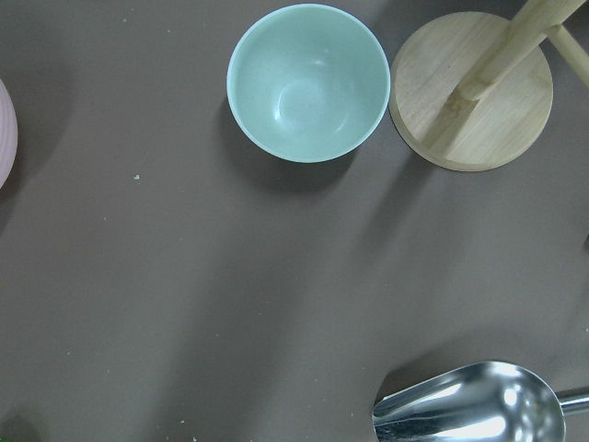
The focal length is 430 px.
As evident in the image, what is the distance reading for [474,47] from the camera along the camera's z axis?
396 mm

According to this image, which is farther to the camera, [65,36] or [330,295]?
[65,36]

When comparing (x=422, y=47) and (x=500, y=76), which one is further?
(x=422, y=47)

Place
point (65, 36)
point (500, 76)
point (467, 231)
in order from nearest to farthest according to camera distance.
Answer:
point (500, 76)
point (467, 231)
point (65, 36)

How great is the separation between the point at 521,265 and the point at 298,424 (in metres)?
0.248

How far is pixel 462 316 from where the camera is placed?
0.386 metres

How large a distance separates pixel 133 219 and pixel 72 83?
149mm

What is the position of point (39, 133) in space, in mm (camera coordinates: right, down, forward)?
(-249, -83, 412)

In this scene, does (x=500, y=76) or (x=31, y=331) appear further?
(x=31, y=331)

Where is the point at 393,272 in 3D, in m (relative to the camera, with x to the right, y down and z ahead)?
(0.090, 0.048, 0.391)

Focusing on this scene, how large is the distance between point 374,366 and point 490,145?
0.745 ft

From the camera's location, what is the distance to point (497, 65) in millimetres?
323

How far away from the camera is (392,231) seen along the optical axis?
39.4 cm

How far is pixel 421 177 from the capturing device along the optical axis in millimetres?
398

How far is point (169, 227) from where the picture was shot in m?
0.401

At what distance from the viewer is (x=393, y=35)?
409mm

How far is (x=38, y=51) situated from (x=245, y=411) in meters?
0.400

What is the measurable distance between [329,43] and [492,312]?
282 mm

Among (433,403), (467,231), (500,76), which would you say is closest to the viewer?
(500,76)

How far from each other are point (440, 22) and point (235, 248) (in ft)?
0.938

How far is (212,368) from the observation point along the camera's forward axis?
0.389 metres

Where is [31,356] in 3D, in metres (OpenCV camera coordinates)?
(-0.245, 0.128, 0.394)

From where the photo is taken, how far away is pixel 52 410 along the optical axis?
390mm
